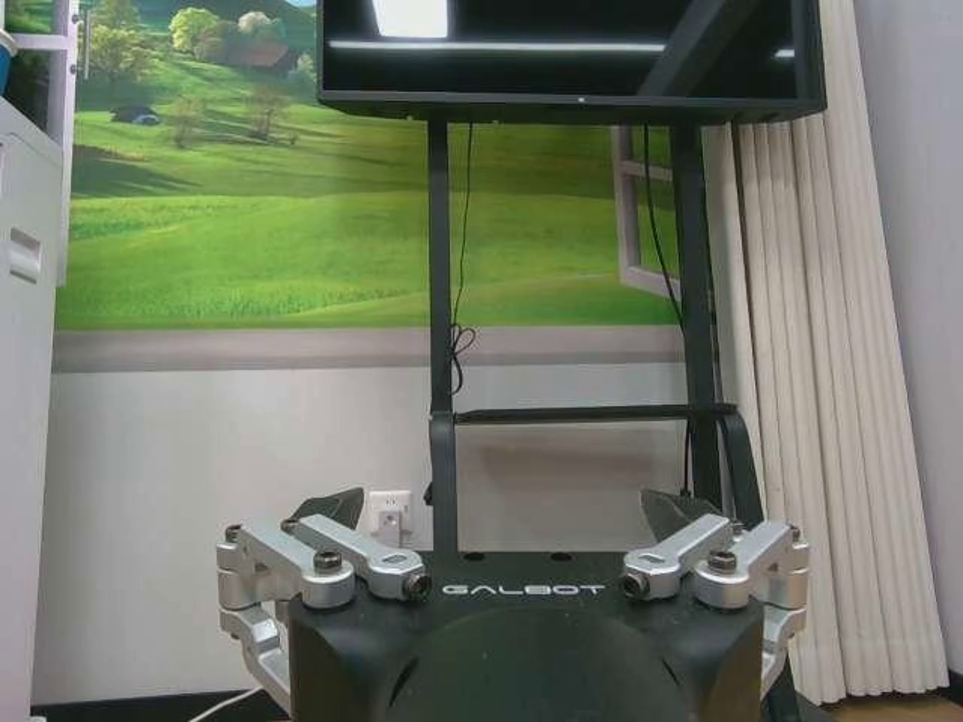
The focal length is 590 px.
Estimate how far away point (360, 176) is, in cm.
127.6
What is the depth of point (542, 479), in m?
1.25
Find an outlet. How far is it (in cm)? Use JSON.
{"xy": [382, 503], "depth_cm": 120.1}
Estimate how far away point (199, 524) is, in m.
1.17
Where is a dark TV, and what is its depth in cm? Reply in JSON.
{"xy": [516, 60], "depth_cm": 107.6}
